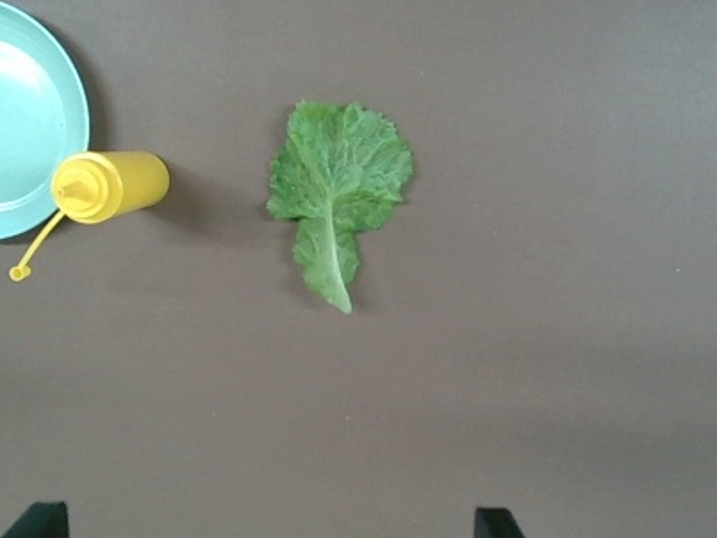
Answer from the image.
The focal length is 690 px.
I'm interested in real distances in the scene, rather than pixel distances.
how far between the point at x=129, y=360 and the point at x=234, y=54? 28.5 cm
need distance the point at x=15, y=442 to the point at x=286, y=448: 25.5 cm
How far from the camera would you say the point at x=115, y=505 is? 63.9 cm
